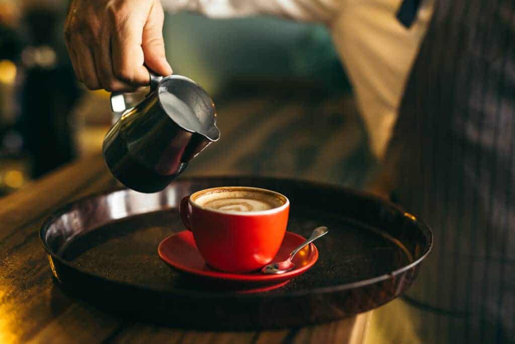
**I'm about to grab the red coffee cup. How wide is it? Report lengths in cm. Answer in a sentence.**
From the image, the width of the red coffee cup is estimated at 9.2 centimetres.

**Whats the length of the red saucer
Report lengths in cm. Answer in a sentence.**
Measured end to end, the red saucer is approximately 13.9 centimetres.

**I'm wondering how far the red saucer seen at <241, 283> is from the red coffee cup seen at <236, 229>. Report lengths in cm. Answer in a sentence.**
Taking depth into account, the red coffee cup seen at <236, 229> and the red saucer seen at <241, 283> are 4.9 centimetres apart.

